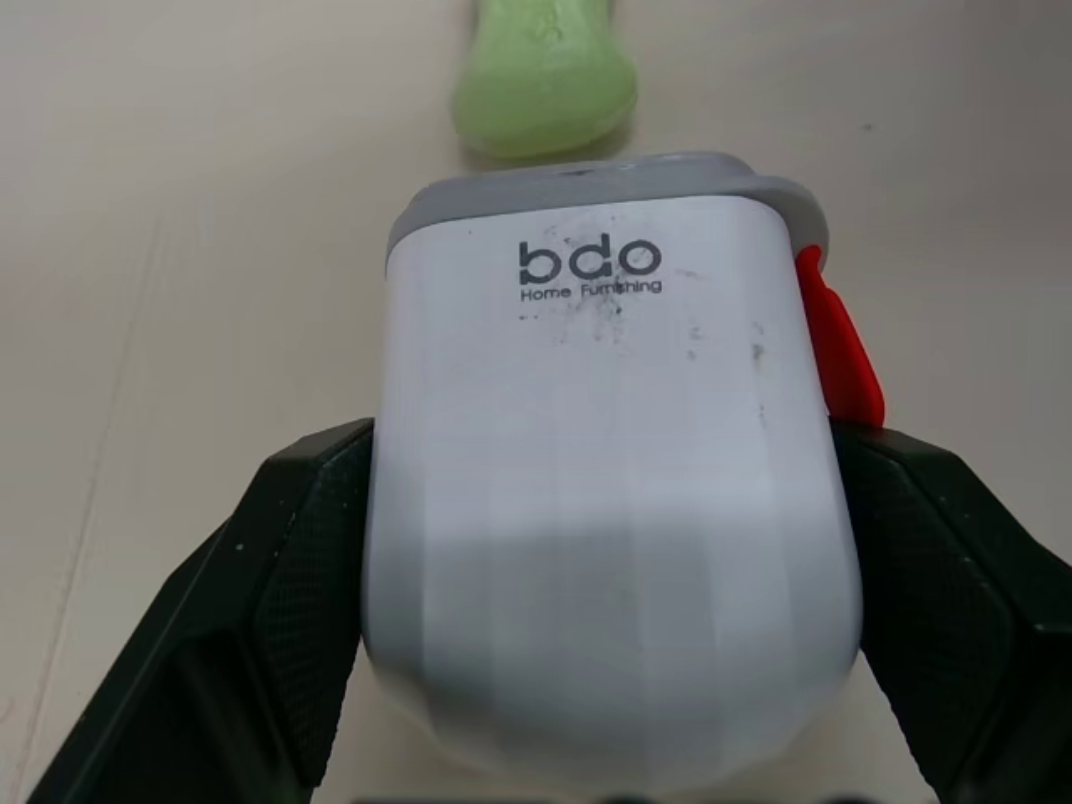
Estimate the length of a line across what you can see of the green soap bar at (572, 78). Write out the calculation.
Actual size ~ 4.9 cm
Opposite edges: (461, 78), (635, 78)
Size in the image = 635 - 461 = 174 px
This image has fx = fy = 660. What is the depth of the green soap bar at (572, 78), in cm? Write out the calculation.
Depth = focal length * actual size / size in the image = 660 * 4.9 / 174 = 18.6 cm
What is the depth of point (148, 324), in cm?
19.7
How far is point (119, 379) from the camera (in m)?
0.191
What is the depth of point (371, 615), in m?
0.077
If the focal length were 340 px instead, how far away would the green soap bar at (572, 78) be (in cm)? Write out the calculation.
Depth = focal length * actual size / size in the image = 340 * 4.9 / 174 = 9.6 cm
